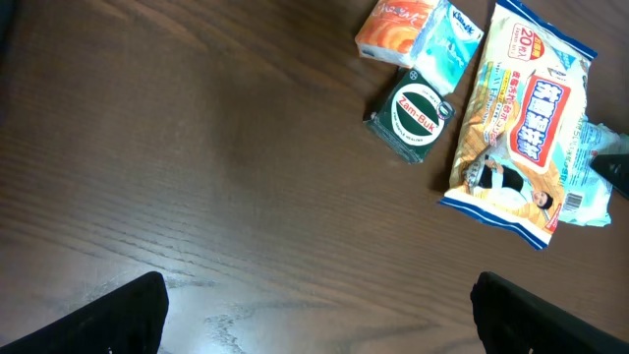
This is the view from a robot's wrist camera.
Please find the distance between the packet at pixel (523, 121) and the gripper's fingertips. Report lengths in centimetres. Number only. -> 29.3
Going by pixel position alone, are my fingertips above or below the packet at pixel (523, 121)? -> below
